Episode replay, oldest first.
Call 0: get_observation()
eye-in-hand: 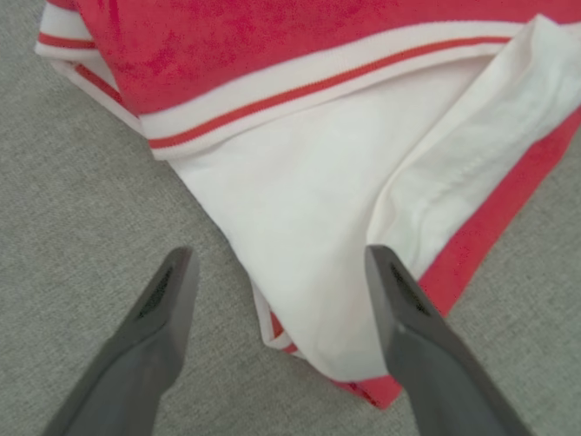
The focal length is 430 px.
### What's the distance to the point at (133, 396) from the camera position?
~6.8 cm

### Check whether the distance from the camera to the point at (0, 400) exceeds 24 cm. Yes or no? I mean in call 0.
No

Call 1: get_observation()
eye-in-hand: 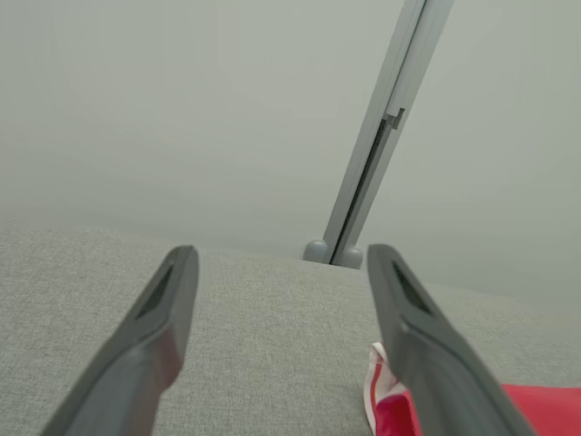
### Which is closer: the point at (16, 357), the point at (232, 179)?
The point at (16, 357)

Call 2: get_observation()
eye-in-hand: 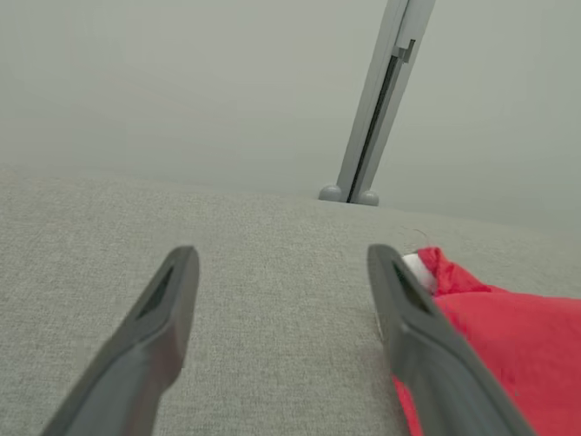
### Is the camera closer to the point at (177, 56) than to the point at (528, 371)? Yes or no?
No

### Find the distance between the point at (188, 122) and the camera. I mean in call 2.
~67.9 cm

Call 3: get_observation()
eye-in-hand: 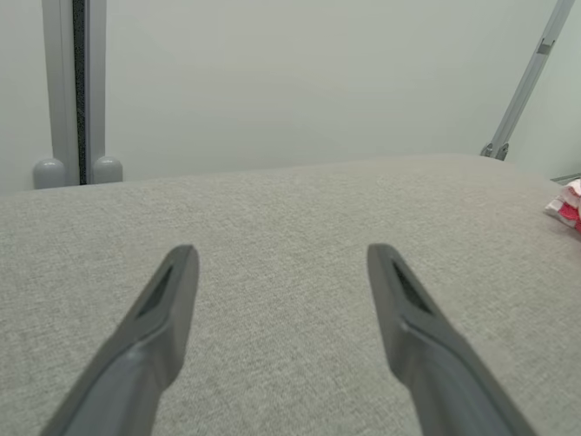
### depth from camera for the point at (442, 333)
~7.6 cm

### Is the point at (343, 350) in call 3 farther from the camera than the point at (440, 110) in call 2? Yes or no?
No

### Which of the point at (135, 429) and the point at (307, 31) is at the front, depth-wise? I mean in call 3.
The point at (135, 429)

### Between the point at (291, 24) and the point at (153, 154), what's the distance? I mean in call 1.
~28.7 cm

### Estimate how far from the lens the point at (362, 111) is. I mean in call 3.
~80.2 cm

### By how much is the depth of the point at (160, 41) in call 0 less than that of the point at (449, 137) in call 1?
58.3 cm

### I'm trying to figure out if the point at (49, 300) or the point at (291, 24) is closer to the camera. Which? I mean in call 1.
The point at (49, 300)

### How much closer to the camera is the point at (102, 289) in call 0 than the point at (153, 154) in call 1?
52.2 cm

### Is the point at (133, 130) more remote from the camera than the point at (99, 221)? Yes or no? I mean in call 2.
Yes

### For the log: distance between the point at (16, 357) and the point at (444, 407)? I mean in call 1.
~25.3 cm

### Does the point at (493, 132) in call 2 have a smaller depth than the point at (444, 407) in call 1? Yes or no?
No

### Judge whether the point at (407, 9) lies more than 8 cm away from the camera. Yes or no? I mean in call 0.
Yes

